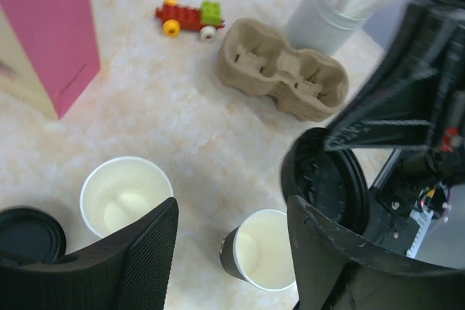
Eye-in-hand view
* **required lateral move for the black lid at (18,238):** left
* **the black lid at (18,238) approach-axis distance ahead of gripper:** 6 cm
